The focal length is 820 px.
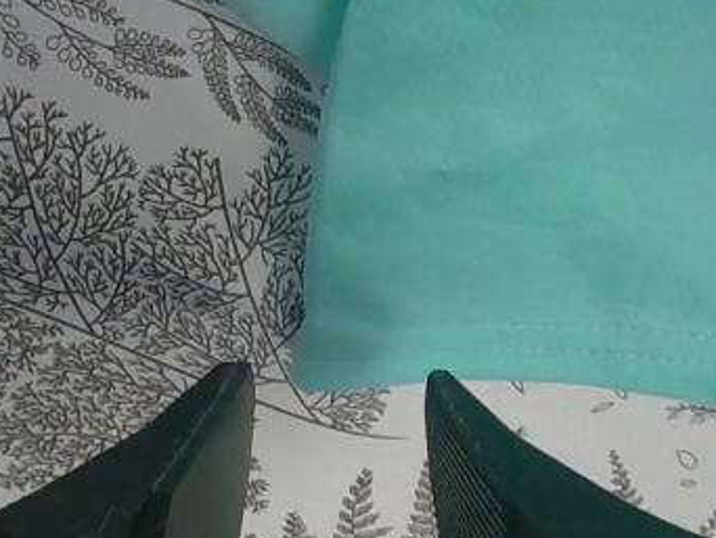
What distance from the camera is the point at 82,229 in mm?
150

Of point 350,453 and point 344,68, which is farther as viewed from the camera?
point 350,453

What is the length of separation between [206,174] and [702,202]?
96 millimetres

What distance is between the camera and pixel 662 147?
0.509 ft

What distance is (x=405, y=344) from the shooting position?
17.0 centimetres

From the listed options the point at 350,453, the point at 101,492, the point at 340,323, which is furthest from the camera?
the point at 350,453

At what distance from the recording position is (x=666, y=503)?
0.715 ft

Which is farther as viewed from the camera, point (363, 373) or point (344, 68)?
point (363, 373)

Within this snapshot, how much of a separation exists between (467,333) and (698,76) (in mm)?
66

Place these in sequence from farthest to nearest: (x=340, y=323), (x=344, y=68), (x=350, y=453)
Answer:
(x=350, y=453) → (x=340, y=323) → (x=344, y=68)

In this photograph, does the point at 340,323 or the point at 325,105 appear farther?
the point at 340,323

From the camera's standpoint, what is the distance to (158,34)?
13.6 centimetres

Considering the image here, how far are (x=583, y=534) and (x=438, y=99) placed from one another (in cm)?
8.5

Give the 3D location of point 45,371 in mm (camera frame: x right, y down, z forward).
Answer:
(-63, 21, 163)

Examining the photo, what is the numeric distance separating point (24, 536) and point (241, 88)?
9.0 cm

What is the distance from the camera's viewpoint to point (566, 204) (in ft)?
0.518

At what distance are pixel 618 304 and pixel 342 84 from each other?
7.8cm

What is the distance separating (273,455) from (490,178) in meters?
0.080

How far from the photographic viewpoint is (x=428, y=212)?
0.154 meters

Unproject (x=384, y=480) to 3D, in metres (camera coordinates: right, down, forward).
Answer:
(0.006, 0.050, 0.195)

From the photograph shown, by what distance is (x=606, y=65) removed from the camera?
14.4 centimetres

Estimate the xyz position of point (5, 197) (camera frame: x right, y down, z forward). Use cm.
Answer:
(-6.3, -1.3, 14.4)

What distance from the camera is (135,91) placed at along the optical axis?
13.9 centimetres
